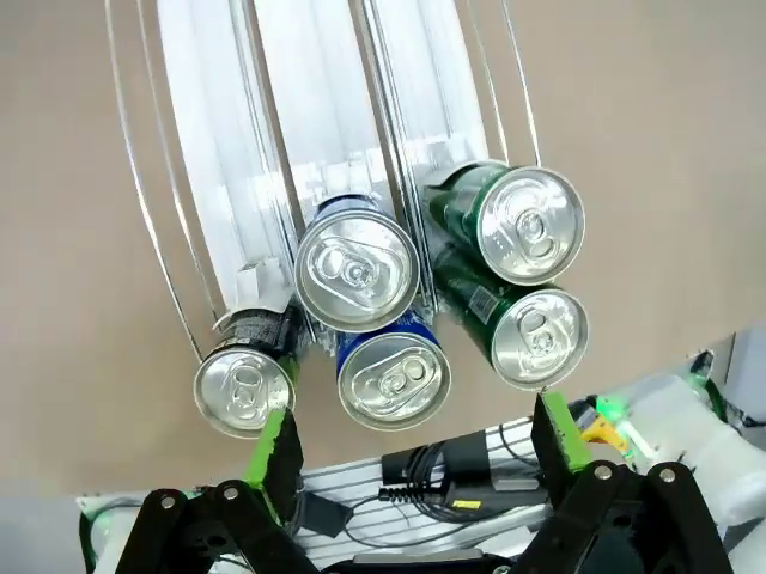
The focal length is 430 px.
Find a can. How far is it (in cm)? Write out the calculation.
Position in the image: (395, 377)
Edge pixels: (339, 391), (445, 358)
Size in the image = sqrt((445 - 339)^2 + (391 - 358)^2) = 111 px
True size: about 5.0 cm
Distance from the camera = focal length * true size / size in the image = 430 * 5.0 / 111 = 19.4 cm
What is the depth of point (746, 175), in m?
0.335
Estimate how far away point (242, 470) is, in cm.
37.0
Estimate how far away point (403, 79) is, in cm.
27.7
